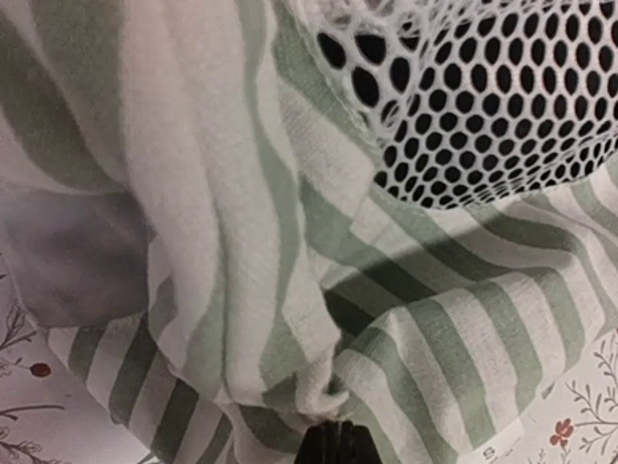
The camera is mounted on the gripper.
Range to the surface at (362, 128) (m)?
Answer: Approximately 0.080 m.
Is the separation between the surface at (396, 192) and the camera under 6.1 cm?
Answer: no
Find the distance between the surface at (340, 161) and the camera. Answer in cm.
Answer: Depth: 8.1 cm.
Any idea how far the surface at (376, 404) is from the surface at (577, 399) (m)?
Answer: The distance is about 0.187 m.
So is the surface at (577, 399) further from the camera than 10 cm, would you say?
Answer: yes
